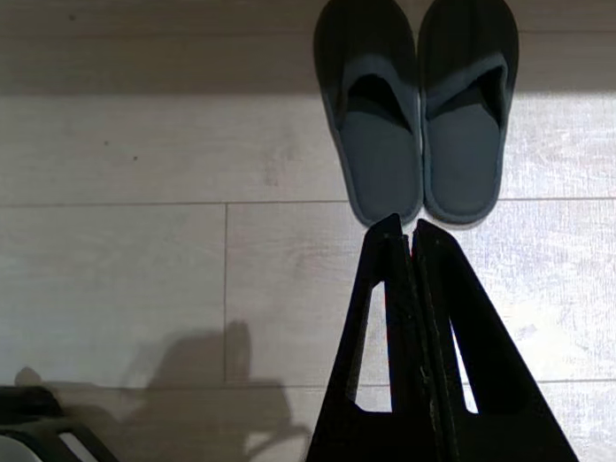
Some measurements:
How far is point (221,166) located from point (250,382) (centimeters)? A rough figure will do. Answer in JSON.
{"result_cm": 24}
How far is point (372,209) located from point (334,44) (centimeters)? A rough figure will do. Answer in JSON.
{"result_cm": 19}
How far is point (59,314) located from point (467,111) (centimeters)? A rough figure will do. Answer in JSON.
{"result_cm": 50}
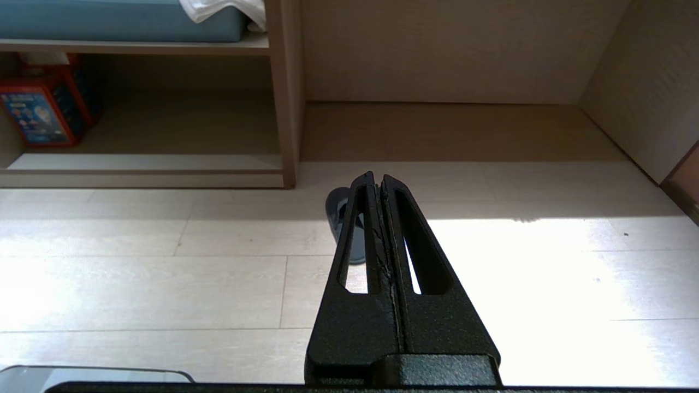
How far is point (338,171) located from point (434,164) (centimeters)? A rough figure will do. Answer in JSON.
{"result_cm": 33}
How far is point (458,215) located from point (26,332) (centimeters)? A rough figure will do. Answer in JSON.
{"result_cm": 108}
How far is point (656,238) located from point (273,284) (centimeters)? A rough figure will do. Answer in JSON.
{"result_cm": 108}
